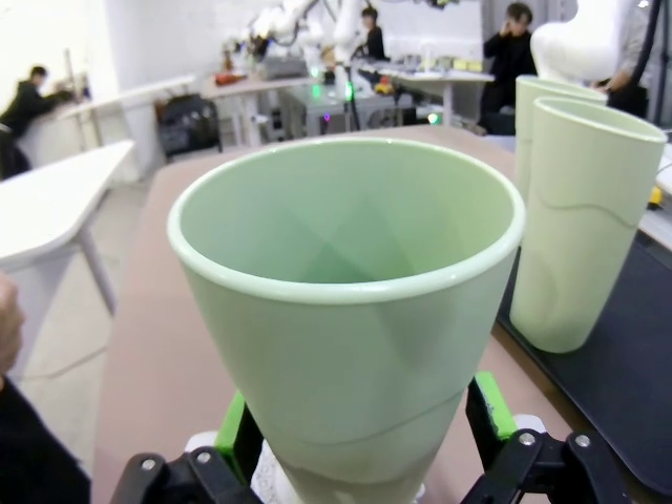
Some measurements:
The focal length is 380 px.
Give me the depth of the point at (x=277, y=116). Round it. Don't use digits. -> Three hundred thirty-two centimetres
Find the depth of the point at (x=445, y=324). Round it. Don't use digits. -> Seven centimetres
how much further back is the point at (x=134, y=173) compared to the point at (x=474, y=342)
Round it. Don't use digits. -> Three hundred six centimetres
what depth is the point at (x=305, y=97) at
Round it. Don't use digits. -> Two hundred seven centimetres
